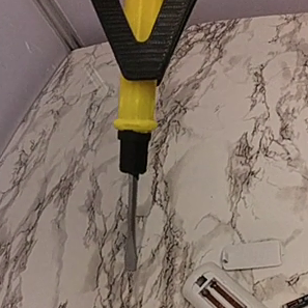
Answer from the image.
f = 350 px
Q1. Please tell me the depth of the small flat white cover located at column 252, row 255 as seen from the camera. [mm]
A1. 345

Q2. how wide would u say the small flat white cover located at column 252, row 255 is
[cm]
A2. 2.8

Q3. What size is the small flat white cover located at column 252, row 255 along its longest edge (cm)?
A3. 6.0

